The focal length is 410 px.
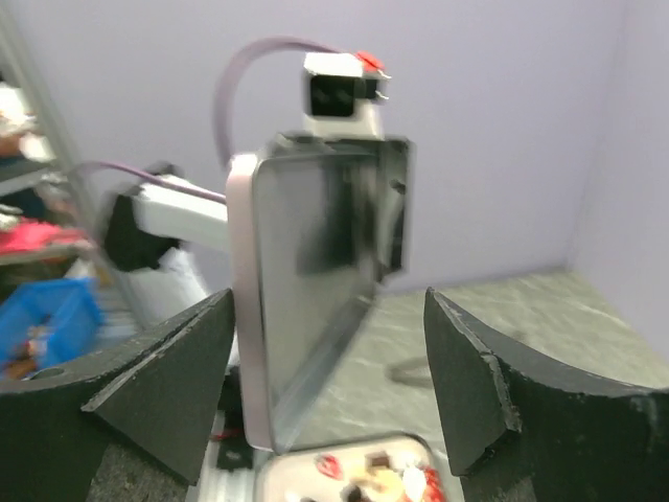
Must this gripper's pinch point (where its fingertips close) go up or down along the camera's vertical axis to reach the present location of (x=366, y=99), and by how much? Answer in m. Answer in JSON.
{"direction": "up", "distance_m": 0.131}

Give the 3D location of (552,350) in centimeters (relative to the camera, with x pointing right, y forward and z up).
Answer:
(39.0, 75.7, -19.0)

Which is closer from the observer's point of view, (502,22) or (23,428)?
(23,428)

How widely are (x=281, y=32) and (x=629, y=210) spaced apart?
0.709m

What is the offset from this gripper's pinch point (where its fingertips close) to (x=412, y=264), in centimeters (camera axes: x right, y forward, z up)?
(16.4, 78.9, -1.7)

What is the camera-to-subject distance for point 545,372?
7.4 centimetres

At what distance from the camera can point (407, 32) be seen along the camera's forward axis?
2.250 feet

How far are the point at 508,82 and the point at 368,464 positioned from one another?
2.278ft

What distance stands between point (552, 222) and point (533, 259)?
0.102 metres

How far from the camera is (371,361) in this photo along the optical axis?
0.788 metres

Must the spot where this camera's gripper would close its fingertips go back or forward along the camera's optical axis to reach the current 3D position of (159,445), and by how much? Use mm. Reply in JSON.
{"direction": "back", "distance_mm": 61}

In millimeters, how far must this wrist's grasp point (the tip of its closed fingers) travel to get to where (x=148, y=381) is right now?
74

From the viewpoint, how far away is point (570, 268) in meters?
0.952

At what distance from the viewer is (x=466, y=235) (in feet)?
2.999

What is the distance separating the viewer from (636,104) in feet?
2.366

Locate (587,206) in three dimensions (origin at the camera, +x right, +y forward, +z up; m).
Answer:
(0.539, 0.894, 0.092)

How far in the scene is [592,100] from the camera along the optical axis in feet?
2.567

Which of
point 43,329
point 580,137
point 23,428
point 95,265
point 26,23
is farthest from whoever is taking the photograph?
point 95,265

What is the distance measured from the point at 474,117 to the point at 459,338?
76.0cm

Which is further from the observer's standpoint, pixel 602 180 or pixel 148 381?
pixel 602 180

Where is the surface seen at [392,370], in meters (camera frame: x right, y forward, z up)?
(0.093, 0.762, -0.226)

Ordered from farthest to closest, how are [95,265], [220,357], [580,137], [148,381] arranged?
[95,265], [580,137], [220,357], [148,381]

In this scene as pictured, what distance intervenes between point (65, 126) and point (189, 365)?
784mm

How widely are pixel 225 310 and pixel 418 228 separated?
0.785 metres

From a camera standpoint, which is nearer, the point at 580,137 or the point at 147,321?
the point at 580,137

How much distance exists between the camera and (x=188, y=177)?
0.778 meters

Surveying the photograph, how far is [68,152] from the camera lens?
0.724 meters
